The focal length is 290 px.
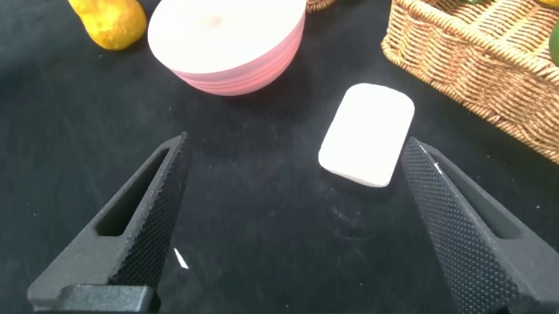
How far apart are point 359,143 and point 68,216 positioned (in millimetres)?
285

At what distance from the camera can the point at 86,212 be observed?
28.1 centimetres

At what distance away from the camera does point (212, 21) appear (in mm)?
319

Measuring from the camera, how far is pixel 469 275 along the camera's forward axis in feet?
0.272

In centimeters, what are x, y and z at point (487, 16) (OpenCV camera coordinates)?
(20.2, -13.6, 28.4)

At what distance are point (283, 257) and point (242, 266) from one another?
0.112 feet

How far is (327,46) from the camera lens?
12.32 inches

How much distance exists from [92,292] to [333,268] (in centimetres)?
18.3

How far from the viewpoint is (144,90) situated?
0.337 m

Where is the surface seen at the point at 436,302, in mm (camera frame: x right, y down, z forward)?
(106, 99, 197)

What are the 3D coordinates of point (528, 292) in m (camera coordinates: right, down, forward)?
(0.056, 0.030, 0.065)

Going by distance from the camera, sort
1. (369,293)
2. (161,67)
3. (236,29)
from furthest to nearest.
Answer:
1. (161,67)
2. (236,29)
3. (369,293)

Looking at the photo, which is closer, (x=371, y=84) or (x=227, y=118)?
(x=371, y=84)

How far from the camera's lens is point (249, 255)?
23.4 cm

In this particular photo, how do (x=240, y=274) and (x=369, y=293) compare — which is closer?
(x=369, y=293)

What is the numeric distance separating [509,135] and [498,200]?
0.058 meters

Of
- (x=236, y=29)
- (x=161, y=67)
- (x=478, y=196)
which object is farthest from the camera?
(x=161, y=67)

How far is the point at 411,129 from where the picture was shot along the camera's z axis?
0.254 m

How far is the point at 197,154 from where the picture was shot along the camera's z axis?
28.4 cm

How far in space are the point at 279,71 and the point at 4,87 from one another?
15.29 inches

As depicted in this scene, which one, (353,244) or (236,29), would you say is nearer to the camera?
(353,244)

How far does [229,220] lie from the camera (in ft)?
0.820

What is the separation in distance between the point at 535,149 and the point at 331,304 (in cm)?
19.6
